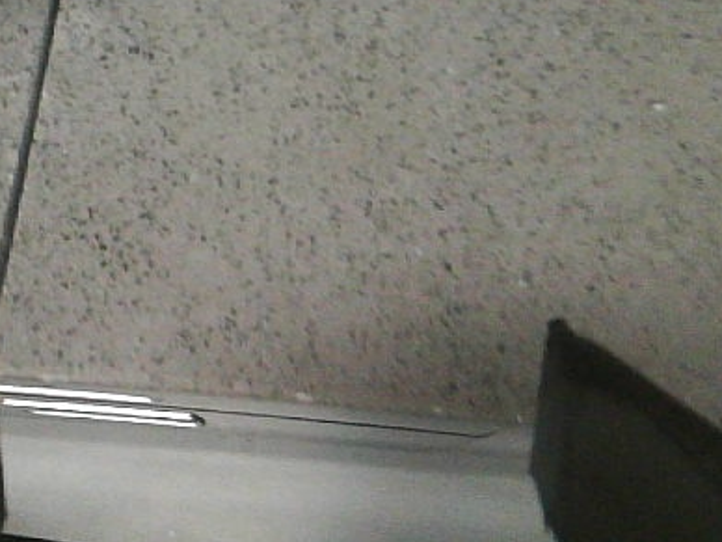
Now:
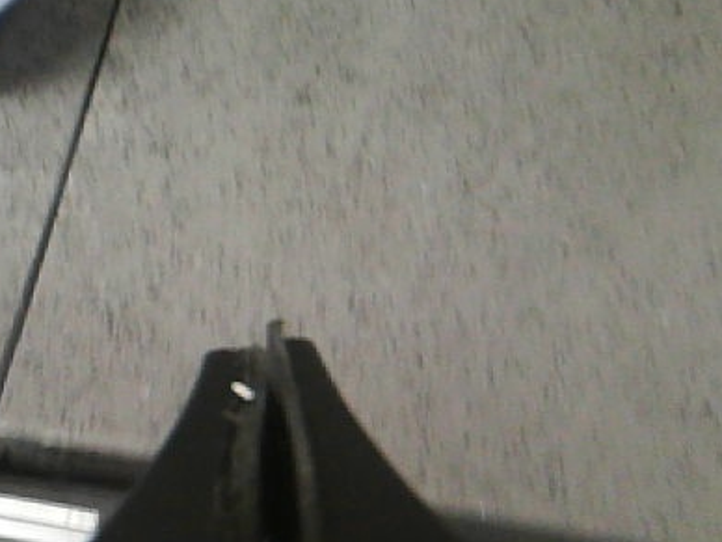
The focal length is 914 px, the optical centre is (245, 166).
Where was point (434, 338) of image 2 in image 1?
[466, 248]
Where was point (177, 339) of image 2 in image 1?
[177, 265]
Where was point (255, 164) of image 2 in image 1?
[253, 60]
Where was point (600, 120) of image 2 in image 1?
out of view
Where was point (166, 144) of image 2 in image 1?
[149, 46]
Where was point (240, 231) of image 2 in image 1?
[240, 141]
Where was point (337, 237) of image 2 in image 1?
[351, 139]
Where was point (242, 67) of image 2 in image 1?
out of view
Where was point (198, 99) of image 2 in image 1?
out of view
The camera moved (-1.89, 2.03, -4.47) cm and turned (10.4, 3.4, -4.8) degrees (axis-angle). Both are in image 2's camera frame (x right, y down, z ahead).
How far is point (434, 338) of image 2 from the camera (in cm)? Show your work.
Match in image 1: (466, 248)
Lens distortion: small
Corrected for the turn = (466, 248) rotated by (-10.4, -3.4, 4.8) degrees = (401, 434)
Disparity in y = 434 - 338 = 96 px
Pixels from centre = 434 - 166 = 268 px
Depth = (focal length * move down - pixels from centre * move ahead) / disparity = (914 * 2.03 - 268 * (-4.47)) / 96 = (1855.42 - (-1197.96)) / 96 = 3053.38 / 96 = 31.8 cm
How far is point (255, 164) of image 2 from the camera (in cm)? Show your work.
Match in image 1: (253, 60)
Lens distortion: small
Corrected for the turn = (253, 60) rotated by (-10.4, -3.4, 4.8) degrees = (201, 225)
Disparity in y = 225 - 164 = 61 px
Pixels from centre = 225 - 166 = 59 px
Depth = (focal length * move down - pixels from centre * move ahead) / disparity = (914 * 2.03 - 59 * (-4.47)) / 61 = (1855.42 - (-263.73)) / 61 = 2119.15 / 61 = 34.7 cm
